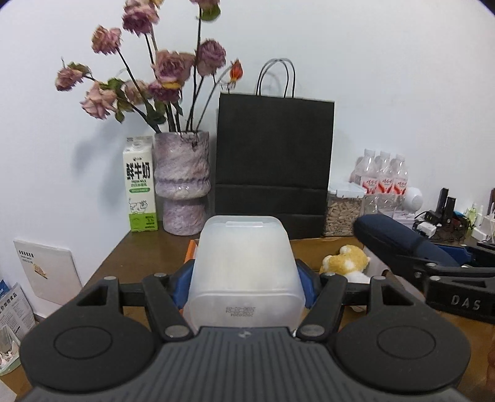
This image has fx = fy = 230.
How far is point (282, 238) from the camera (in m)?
0.139
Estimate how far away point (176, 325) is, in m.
0.062
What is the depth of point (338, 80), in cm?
52.8
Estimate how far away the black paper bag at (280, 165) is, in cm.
50.8
